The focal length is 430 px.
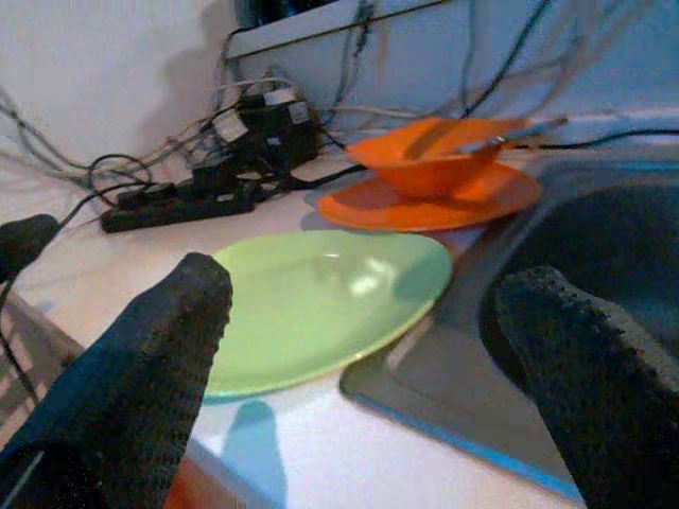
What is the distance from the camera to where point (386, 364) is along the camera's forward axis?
0.25 m

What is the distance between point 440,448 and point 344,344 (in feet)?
0.28

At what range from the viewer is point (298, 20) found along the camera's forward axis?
2.324 feet

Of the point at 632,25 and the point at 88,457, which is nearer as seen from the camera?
the point at 88,457

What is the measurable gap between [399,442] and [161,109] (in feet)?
2.49

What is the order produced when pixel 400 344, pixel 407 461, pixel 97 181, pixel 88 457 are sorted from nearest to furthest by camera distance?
pixel 88 457, pixel 407 461, pixel 400 344, pixel 97 181

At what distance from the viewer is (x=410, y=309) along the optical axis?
276 millimetres

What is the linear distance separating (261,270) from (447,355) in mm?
195

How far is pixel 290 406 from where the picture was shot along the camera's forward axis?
242 mm

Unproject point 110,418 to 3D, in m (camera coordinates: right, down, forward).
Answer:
(-0.030, 0.023, 0.057)

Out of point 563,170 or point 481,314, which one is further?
point 563,170

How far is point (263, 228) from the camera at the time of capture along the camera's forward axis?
0.51m

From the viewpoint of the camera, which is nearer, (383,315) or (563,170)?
(383,315)

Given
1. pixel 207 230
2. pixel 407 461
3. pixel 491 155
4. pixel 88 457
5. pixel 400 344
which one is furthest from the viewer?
pixel 207 230

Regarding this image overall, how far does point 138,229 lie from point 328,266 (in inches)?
15.26

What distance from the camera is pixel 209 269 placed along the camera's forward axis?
0.303 feet

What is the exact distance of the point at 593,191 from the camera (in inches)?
16.39

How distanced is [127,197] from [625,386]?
2.246 ft

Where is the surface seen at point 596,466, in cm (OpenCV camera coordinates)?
(4.4, 3.7, 6.9)

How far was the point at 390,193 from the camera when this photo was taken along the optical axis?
491 millimetres

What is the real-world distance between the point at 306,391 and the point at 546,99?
1.535 feet

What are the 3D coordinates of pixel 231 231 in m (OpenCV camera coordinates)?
(-0.125, -0.015, 0.531)

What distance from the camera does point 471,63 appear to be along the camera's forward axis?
1.794 ft
